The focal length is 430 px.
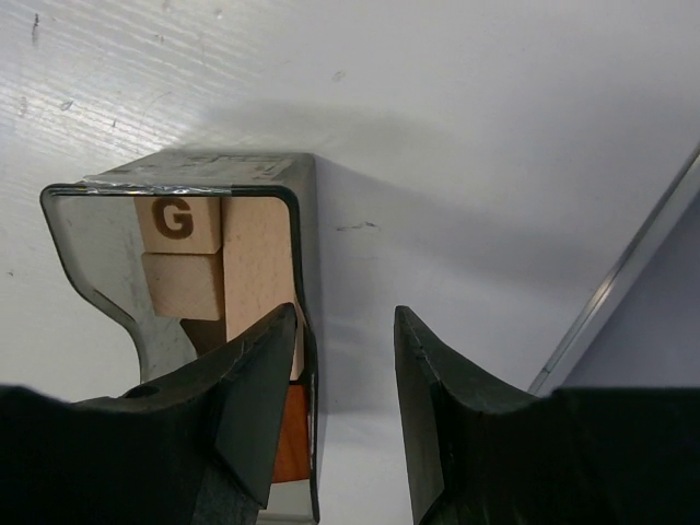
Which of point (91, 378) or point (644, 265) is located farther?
point (91, 378)

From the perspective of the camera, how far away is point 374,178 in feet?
0.61

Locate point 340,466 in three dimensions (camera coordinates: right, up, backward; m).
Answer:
(-0.012, -0.130, -0.270)

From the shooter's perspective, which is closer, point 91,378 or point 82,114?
point 82,114

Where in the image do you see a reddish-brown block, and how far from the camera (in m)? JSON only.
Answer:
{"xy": [290, 439], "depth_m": 0.190}

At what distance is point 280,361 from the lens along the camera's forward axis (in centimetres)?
12.5

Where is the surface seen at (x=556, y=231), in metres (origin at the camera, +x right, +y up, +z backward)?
(0.088, 0.013, -0.192)

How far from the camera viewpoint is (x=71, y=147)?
0.612 feet

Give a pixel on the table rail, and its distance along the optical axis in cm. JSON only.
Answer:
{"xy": [609, 298], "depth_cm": 20.8}

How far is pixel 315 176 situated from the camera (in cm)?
18.4

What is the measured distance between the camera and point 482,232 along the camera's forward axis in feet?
0.64

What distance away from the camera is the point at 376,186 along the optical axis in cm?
18.8

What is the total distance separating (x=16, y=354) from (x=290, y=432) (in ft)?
0.57

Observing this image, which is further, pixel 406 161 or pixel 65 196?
pixel 406 161

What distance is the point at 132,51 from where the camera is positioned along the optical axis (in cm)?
16.8

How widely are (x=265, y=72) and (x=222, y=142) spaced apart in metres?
0.04

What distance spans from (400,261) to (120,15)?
15.1 cm

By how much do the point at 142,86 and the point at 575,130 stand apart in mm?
177

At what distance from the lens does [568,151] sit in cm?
17.6
